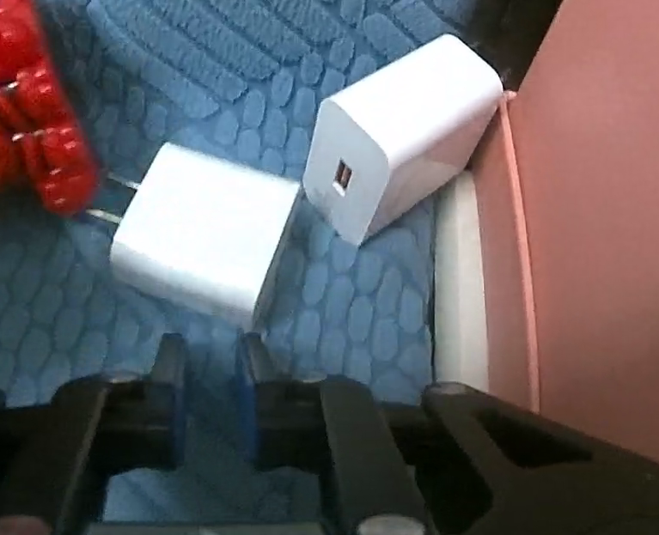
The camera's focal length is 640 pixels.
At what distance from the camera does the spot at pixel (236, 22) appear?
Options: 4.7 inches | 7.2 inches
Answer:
7.2 inches
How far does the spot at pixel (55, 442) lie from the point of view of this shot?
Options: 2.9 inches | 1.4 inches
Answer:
2.9 inches
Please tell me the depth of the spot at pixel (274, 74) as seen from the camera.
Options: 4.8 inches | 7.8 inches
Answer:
7.8 inches
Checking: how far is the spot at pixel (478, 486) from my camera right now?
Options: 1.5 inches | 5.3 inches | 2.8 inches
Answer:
2.8 inches
